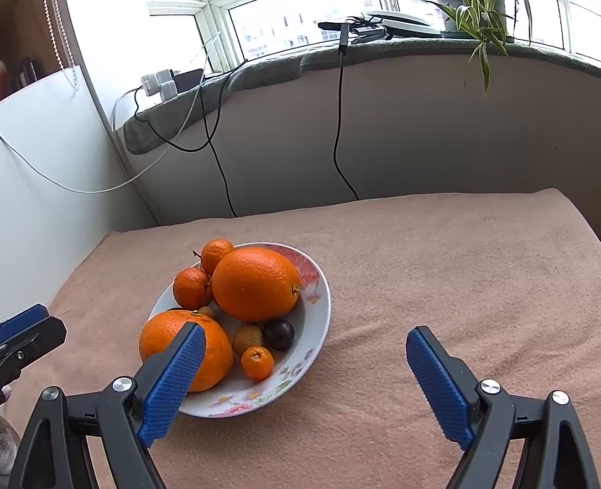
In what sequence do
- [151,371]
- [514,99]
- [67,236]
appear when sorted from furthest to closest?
[67,236]
[514,99]
[151,371]

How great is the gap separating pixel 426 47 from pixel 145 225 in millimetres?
702

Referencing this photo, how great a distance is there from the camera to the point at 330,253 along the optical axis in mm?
292

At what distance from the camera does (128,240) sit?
45.6cm

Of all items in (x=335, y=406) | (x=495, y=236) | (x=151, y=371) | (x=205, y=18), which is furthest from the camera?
(x=205, y=18)

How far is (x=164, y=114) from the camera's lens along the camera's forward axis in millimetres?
457

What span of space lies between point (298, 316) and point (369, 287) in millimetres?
70

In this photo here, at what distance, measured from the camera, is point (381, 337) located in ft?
0.67

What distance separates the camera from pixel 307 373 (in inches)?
7.77

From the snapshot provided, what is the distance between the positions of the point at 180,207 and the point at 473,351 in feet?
2.02

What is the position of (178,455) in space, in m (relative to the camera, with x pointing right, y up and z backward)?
(-0.095, -0.161, -0.155)

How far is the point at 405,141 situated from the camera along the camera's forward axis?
0.41 m

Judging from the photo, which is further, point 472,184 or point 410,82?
point 472,184

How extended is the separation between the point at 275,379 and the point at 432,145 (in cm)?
41.0

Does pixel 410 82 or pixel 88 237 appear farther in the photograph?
pixel 88 237

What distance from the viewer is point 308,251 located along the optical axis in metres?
0.30

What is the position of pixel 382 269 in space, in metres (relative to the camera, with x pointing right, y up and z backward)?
(0.077, -0.023, -0.257)

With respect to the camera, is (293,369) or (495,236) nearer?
(293,369)

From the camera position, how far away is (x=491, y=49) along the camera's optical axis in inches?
10.77

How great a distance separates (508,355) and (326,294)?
0.495 feet

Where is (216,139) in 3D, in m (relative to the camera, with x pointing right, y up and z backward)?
(-0.153, 0.191, -0.470)

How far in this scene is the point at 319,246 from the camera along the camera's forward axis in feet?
1.01

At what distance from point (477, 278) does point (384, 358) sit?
4.51 inches
